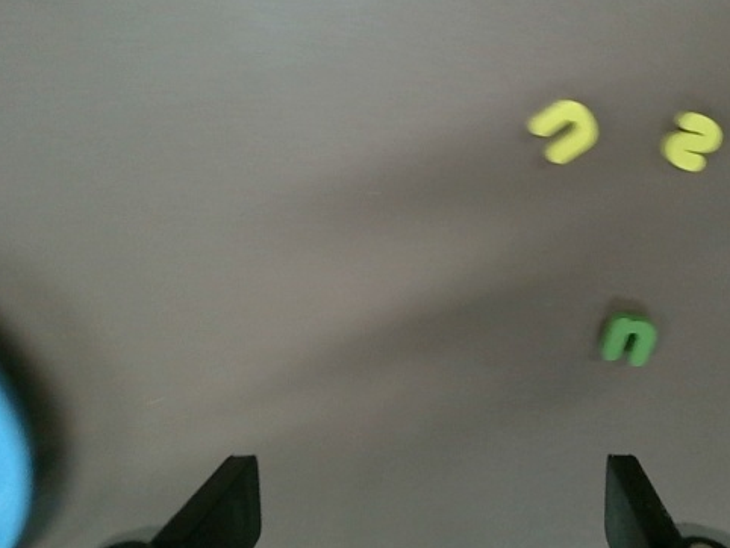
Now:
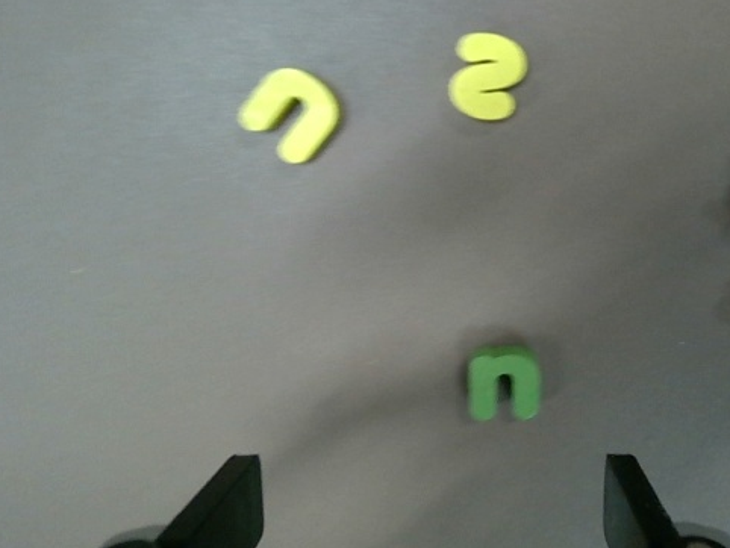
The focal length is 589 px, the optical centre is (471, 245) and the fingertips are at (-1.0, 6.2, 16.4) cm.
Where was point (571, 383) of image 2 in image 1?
[668, 349]
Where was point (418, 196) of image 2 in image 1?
[620, 204]
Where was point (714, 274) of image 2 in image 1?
out of view
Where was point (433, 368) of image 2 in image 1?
[585, 318]
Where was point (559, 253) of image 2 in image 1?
[690, 264]
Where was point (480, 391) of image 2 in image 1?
[615, 341]
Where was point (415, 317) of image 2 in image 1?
[587, 281]
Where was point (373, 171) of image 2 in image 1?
[598, 181]
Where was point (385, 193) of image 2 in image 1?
[601, 196]
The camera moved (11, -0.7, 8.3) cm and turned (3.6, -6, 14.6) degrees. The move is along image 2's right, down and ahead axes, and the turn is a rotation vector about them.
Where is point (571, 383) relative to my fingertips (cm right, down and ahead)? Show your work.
Match in image 1: (668, 349)
Lens distortion: small
With the camera's turn undone = (668, 349) rotated by (-3.6, 6, -14.6) degrees = (768, 328)
Disparity in x = 768 - 571 = 197 px
Pixels from centre = 768 - 471 = 297 px
Depth = (focal length · move right - pixels from centre · move ahead) / disparity = (589 · 11 - 297 · 8.3) / 197 = (6479 - 2465.1) / 197 = 4013.9 / 197 = 20.4 cm
Right of the camera = (x - centre x) · depth / focal length = (571 - 471) · 20.4 / 589 = 3.5 cm
Down from the camera = (y - centre y) · depth / focal length = (383 - 245) · 20.4 / 589 = 4.8 cm
Offset = (right, down, depth) - fingertips = (3.5, 4.8, 20.4) - (-1.0, 6.2, 16.4) = (4.5, -1.4, 4.0) cm
If I closed now, would that point be between the fingertips? no
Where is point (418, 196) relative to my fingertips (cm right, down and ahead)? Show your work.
Match in image 1: (620, 204)
Lens distortion: small
With the camera's turn undone = (620, 204) rotated by (-3.6, 6, -14.6) degrees = (675, 195)
Disparity in x = 675 - 418 = 257 px
Pixels from centre = 675 - 471 = 204 px
Depth = (focal length · move right - pixels from centre · move ahead) / disparity = (589 · 11 - 204 · 8.3) / 257 = (6479 - 1693.2) / 257 = 4785.8 / 257 = 18.6 cm
Right of the camera = (x - centre x) · depth / focal length = (418 - 471) · 18.6 / 589 = -1.7 cm
Down from the camera = (y - centre y) · depth / focal length = (196 - 245) · 18.6 / 589 = -1.5 cm
Offset = (right, down, depth) - fingertips = (-1.7, -1.5, 18.6) - (-1.0, 6.2, 16.4) = (-0.7, -7.7, 2.2) cm
If I closed now, would that point be between the fingertips? no
